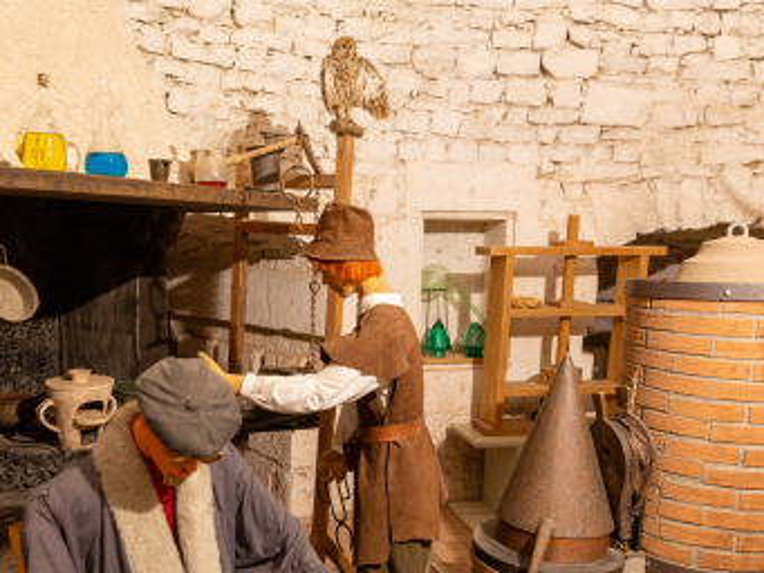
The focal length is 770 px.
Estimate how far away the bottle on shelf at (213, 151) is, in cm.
354.5
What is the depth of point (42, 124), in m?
2.872
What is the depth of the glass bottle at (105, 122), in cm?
310.2
